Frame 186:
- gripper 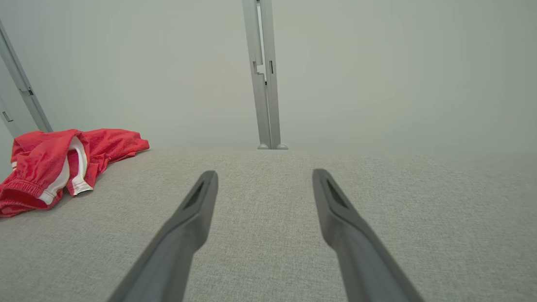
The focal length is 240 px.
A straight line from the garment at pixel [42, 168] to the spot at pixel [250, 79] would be 55 cm long.
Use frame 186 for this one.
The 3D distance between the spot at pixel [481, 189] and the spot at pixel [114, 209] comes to 50 cm.
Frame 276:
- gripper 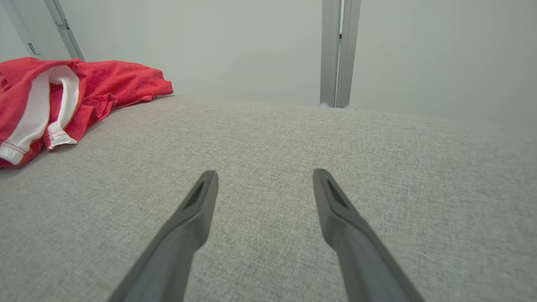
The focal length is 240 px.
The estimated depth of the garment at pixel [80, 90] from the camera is 30 cm.
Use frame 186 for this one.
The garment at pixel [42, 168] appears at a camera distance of 34 cm.
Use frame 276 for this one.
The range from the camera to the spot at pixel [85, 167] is 22 cm.
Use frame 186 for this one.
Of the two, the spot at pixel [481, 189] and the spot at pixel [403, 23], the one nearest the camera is the spot at pixel [481, 189].
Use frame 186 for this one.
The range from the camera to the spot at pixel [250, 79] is 73 cm.
